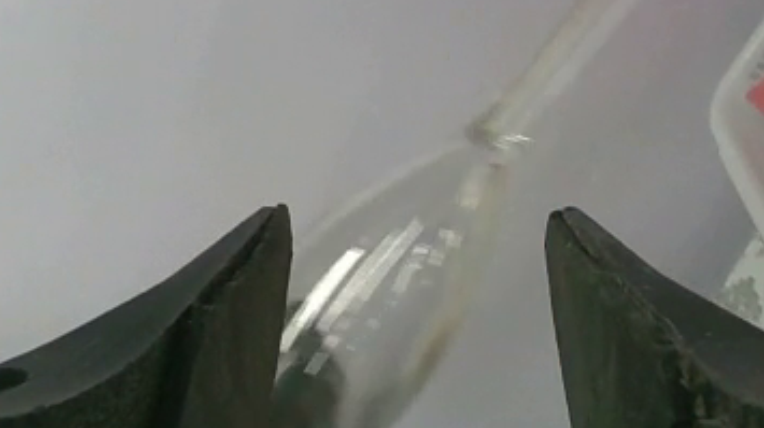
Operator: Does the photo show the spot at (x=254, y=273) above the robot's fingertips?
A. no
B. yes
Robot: A
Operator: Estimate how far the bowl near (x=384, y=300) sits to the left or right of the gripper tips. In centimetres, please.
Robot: left by 0.9cm
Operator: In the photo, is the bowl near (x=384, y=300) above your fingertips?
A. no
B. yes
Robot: A
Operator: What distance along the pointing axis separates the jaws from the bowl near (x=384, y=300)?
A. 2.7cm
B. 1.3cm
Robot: B
